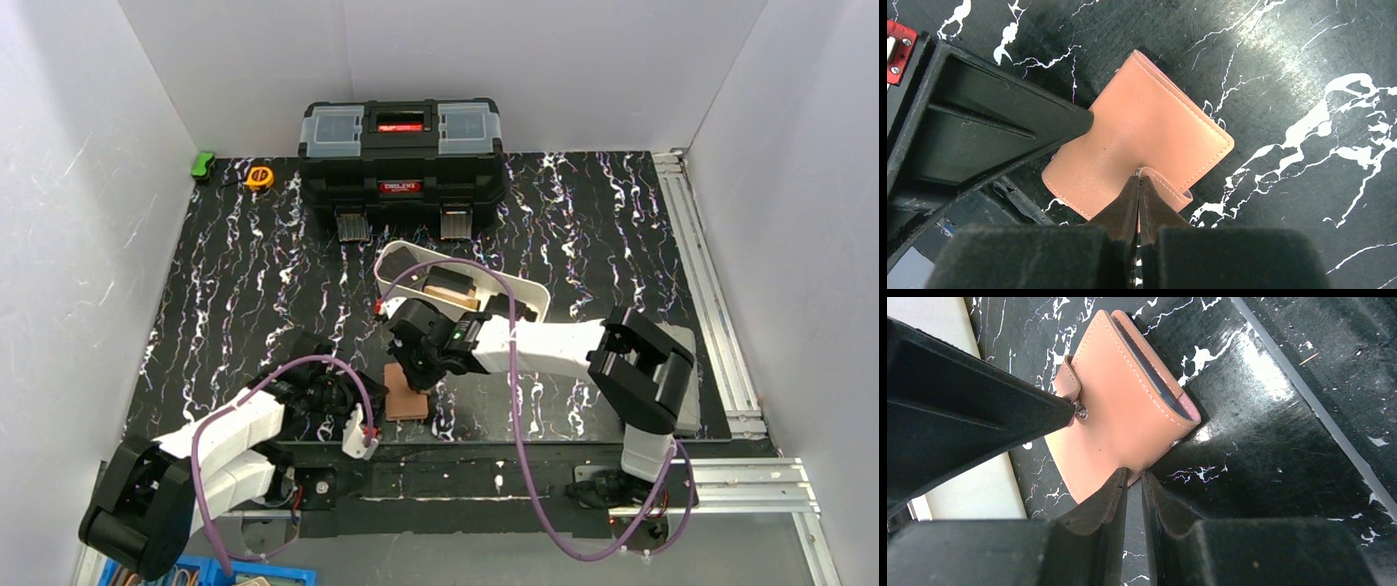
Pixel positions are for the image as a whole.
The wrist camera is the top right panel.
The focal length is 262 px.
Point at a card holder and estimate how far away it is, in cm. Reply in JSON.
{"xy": [1146, 129], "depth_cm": 14.8}
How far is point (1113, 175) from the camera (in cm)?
16.0
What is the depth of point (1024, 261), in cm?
3.1
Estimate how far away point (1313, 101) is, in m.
0.137
